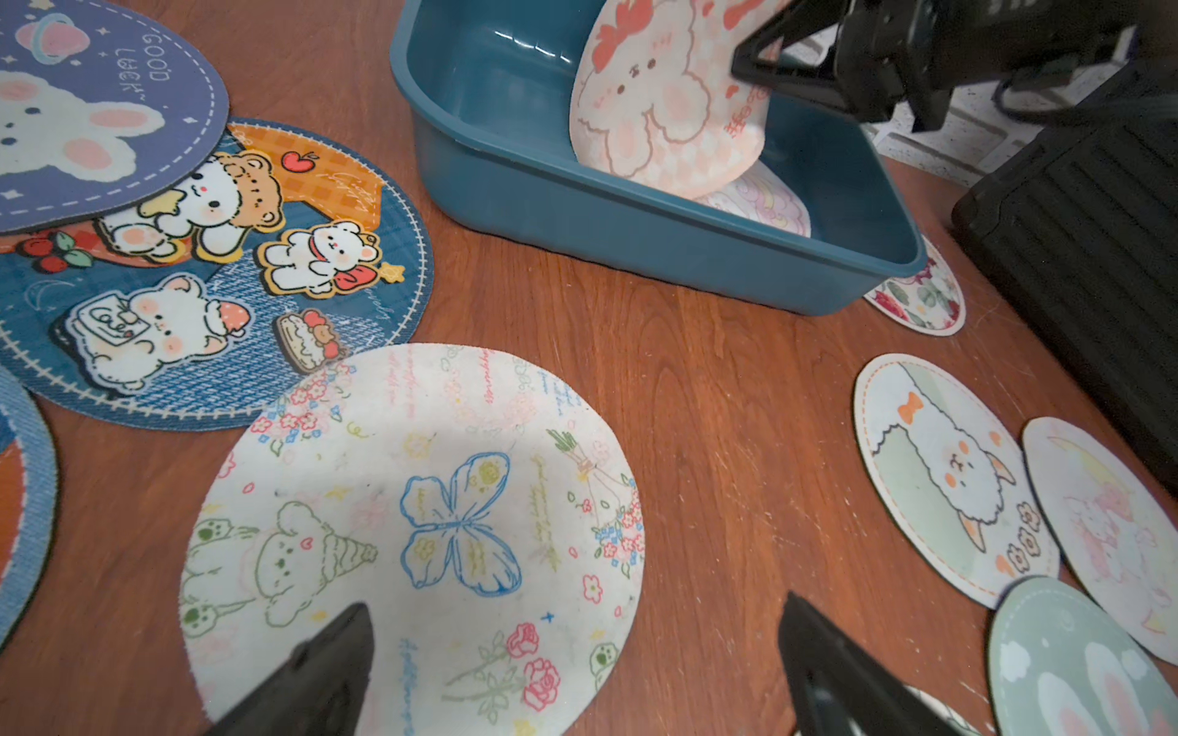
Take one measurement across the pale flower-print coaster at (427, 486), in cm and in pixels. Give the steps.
Physical size ≈ 18.1 cm
Opposite edges: (189, 540), (644, 540)
Apparent size = 644 − 189 = 455 px
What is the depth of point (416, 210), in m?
0.247
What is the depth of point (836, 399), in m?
0.292
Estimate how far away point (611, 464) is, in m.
0.214
